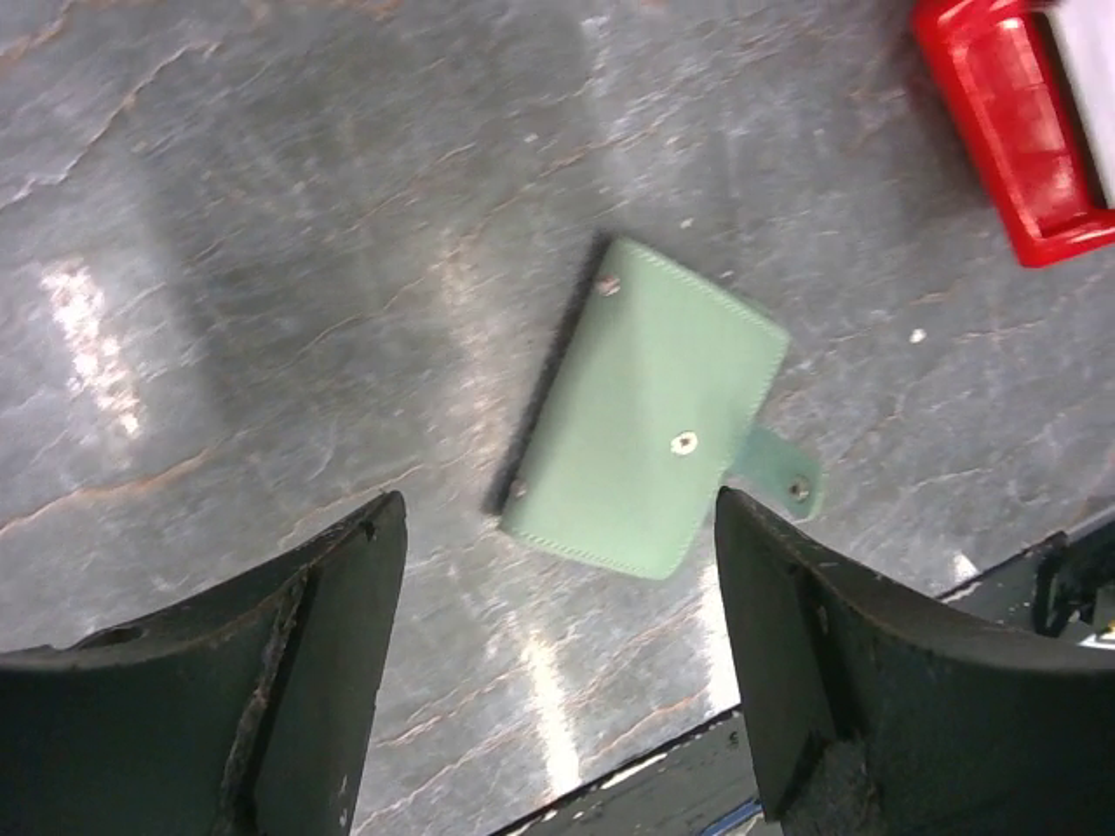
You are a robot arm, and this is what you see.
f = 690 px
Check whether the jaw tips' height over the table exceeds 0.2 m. no
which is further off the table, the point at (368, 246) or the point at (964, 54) the point at (964, 54)
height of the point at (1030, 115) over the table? 0.041 m
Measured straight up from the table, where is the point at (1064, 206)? 0.042 m
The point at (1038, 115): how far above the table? 0.043 m
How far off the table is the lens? 0.204 m
